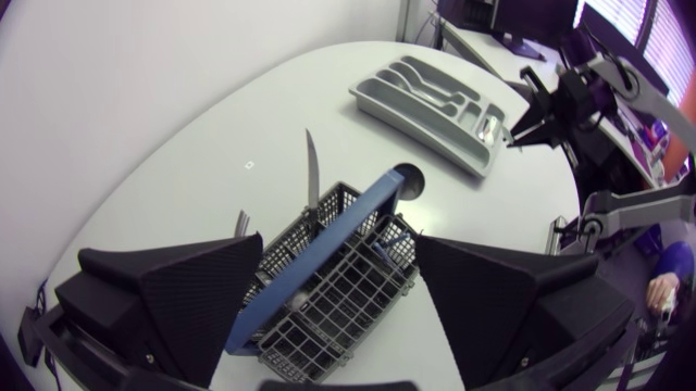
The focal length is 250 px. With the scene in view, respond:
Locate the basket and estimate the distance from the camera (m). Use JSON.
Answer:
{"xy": [348, 315], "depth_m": 0.227}

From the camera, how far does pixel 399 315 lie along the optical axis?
32.2cm

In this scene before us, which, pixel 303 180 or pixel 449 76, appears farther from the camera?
pixel 449 76

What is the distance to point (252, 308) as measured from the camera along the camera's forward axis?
0.467ft

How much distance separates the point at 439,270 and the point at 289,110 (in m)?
0.56

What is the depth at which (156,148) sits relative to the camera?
532mm

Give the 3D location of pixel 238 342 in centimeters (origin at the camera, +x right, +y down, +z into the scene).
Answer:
(-6.8, 11.4, 13.1)

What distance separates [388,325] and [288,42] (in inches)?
32.24

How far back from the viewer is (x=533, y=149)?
0.52m

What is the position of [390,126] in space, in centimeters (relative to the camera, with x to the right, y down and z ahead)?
(12.2, -11.7, 55.1)

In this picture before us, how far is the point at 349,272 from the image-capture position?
255mm

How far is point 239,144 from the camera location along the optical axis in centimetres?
52.0

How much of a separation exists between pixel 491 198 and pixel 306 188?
0.38 m

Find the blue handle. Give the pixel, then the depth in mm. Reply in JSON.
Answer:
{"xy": [325, 244], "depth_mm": 168}

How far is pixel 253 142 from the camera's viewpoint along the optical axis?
0.52m

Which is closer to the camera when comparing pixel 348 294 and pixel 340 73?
pixel 348 294

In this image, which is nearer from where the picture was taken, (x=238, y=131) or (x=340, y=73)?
(x=238, y=131)

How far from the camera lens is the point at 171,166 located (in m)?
0.49

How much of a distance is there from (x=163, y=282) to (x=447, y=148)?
1.624 feet
